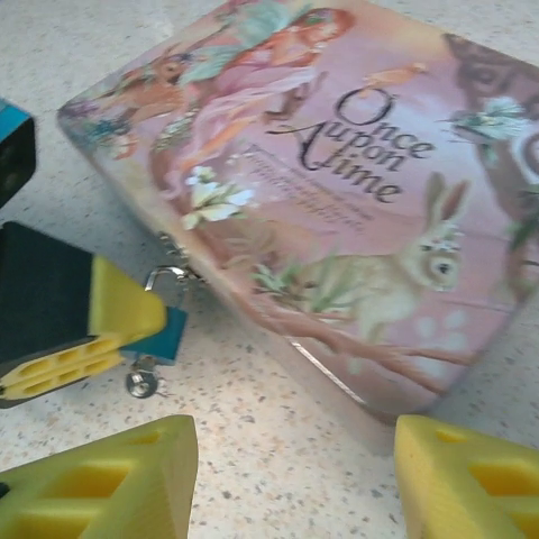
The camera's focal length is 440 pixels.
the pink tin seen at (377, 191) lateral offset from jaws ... right by 3.5 cm
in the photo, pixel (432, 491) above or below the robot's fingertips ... below
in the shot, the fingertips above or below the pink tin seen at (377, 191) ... below
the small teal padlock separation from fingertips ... 12.0 cm
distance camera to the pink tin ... 18.3 cm
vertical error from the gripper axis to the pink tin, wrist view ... up by 2.2 cm
